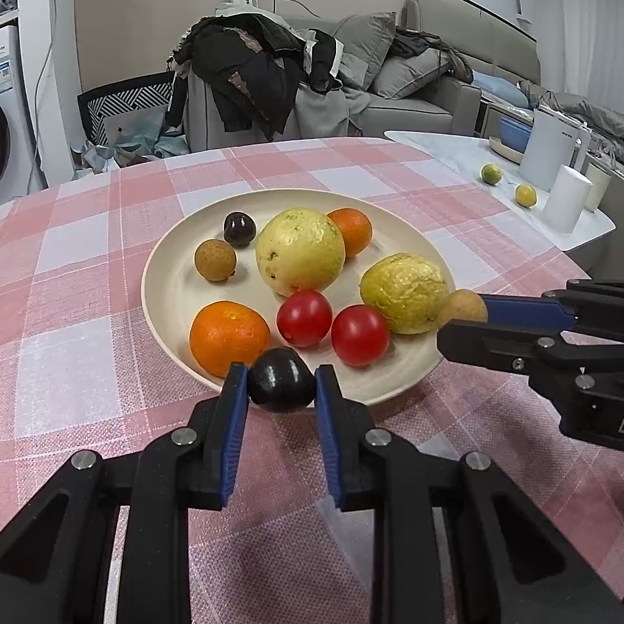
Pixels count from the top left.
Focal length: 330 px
1. To help someone find the brown fruit seen at (462,306), should I tell them to look left of the dark plum in the image?
No.
2. Bucketing x into two bins where bin 0 is the left half, which does the part of the plate seen at (171,283) fall in, column 1 or column 0?
Column 0.
3. If I crop a thin strip at a time from the right side, which of the dark plum or the brown fruit seen at (462,306) stays in the picture longer?
The dark plum.
